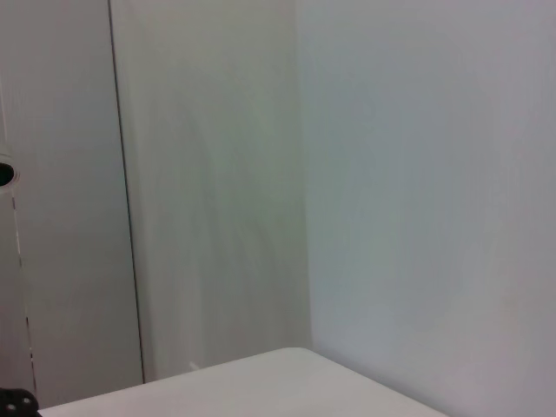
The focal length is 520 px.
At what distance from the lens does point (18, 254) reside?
119.7cm

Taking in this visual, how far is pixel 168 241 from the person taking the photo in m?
1.147

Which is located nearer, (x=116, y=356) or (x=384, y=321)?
(x=384, y=321)

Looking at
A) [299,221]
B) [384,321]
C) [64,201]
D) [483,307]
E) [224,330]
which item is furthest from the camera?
[64,201]

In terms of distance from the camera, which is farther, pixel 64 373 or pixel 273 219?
pixel 64 373

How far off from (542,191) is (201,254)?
2.313 feet

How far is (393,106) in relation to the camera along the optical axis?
0.526 metres

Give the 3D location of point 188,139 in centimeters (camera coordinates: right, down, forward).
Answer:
(-18.1, -13.4, 99.9)

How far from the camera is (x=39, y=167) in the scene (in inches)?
47.91

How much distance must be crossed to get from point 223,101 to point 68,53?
1.909 feet

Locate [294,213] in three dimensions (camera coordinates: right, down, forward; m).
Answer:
(0.014, 0.004, 0.715)

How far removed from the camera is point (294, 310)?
742mm

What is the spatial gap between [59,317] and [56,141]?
41.4 centimetres

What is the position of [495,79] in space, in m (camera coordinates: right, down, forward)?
(0.170, -0.105, 0.428)

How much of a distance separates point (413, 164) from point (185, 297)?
714 millimetres

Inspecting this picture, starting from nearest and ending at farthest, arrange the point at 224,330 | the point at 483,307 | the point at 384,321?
the point at 483,307
the point at 384,321
the point at 224,330

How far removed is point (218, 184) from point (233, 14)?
0.278 m

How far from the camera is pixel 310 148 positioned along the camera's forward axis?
25.81 inches

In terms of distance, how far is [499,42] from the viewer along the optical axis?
16.60 inches

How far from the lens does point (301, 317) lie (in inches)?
28.53

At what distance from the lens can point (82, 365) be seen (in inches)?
50.49

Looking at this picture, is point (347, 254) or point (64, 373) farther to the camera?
point (64, 373)

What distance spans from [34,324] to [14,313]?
51 millimetres
